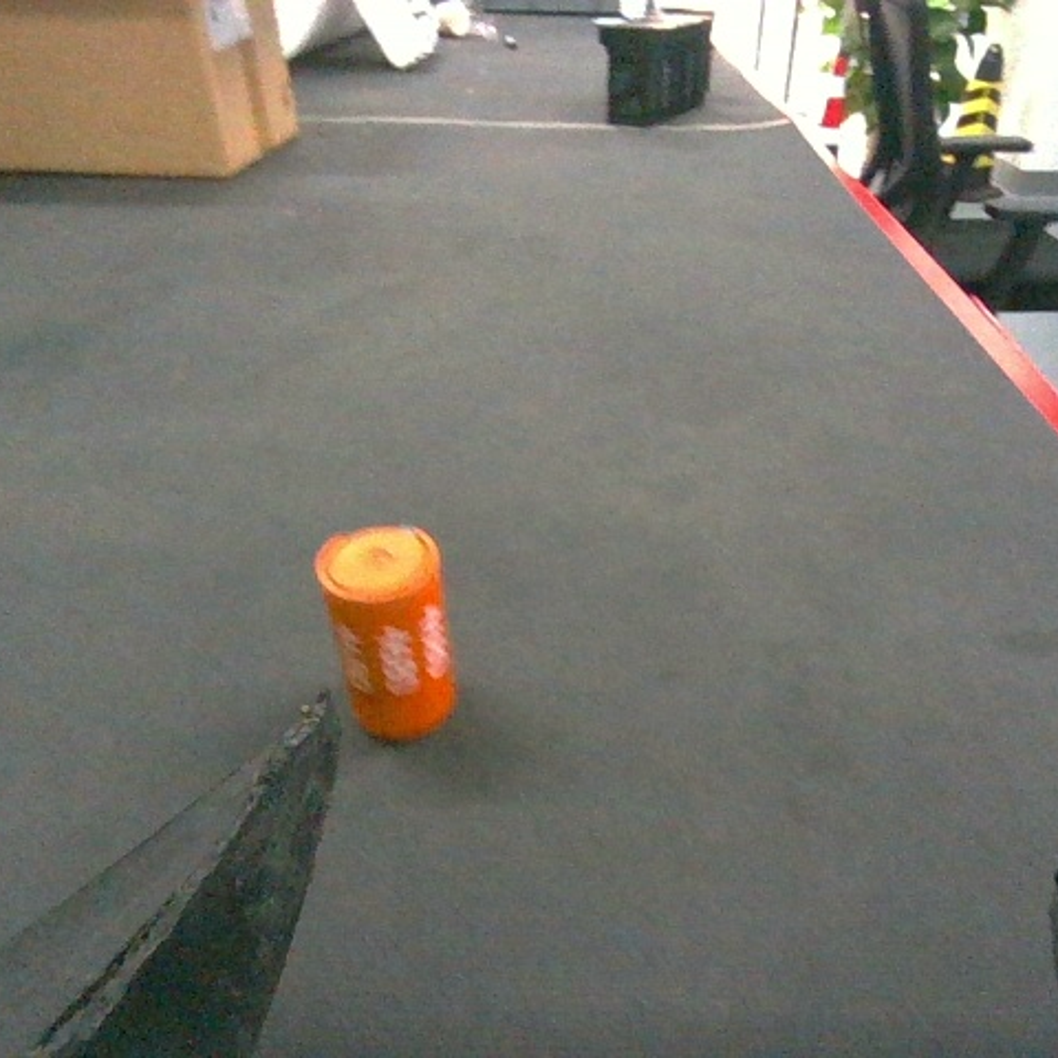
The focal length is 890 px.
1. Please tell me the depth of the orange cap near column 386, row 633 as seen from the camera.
That's 32.7 cm.
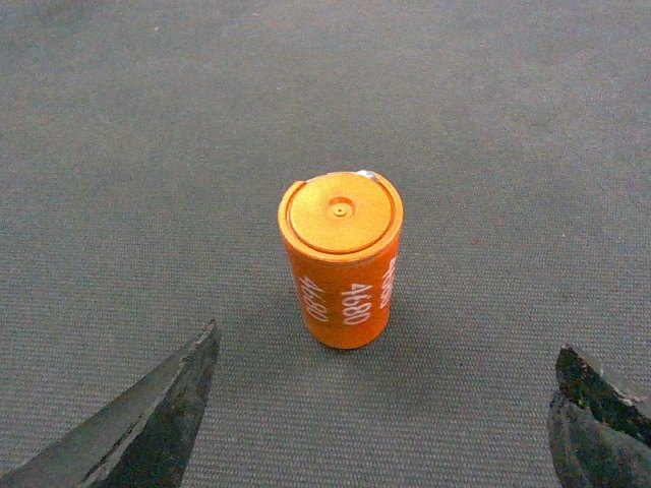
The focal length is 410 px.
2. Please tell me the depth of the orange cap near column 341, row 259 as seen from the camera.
That's 14.1 cm.
